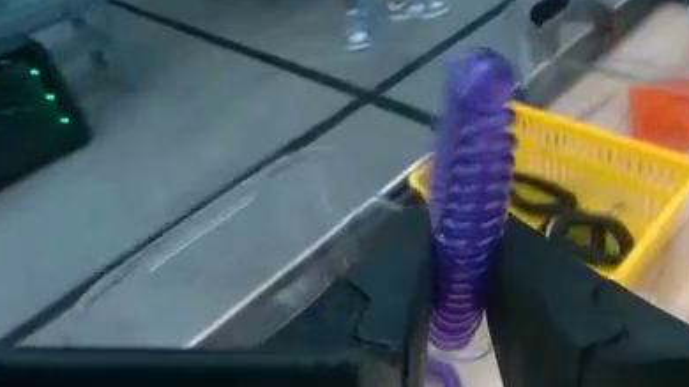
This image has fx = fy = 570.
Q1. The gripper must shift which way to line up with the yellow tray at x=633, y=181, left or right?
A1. right

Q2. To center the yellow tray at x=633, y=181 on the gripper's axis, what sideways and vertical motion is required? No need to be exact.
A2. right by 14 centimeters and down by 10 centimeters

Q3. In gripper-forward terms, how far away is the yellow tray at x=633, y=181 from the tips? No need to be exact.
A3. 25 centimeters

